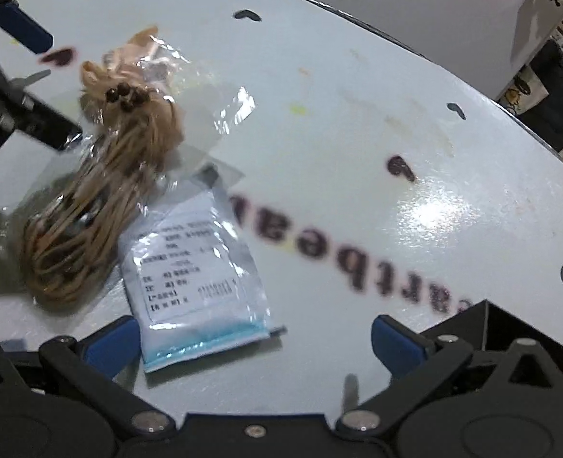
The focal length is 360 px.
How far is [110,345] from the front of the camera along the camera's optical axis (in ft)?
0.329

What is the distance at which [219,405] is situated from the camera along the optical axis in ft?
0.495

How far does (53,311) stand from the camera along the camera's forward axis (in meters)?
0.145

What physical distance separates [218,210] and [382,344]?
4.80 inches

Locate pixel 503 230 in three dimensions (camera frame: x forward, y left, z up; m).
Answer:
(0.290, -0.209, -0.001)

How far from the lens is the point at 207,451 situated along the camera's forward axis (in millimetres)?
48

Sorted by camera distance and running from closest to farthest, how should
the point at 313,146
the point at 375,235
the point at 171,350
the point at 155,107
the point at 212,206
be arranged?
the point at 171,350 → the point at 155,107 → the point at 212,206 → the point at 375,235 → the point at 313,146

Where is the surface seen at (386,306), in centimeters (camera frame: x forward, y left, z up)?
(20.8, -6.4, -4.7)

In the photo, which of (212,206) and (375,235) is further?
(375,235)

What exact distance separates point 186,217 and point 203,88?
0.118 metres

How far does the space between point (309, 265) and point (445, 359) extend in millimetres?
131

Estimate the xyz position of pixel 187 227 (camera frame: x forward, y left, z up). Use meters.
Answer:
(0.192, 0.051, 0.001)

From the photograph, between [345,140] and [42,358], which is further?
[345,140]

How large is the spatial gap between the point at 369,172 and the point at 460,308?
0.395 feet

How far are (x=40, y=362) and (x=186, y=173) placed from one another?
0.507ft

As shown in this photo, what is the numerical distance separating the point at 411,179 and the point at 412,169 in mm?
13

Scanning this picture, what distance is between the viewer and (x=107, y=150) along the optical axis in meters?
0.164

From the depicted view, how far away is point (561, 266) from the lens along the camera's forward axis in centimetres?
30.4

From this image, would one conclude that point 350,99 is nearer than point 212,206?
No

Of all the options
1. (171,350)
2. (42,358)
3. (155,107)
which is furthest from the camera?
(155,107)

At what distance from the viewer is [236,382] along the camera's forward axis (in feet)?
0.523

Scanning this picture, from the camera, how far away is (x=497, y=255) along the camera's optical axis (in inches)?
10.57

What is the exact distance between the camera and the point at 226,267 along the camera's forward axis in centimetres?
18.8
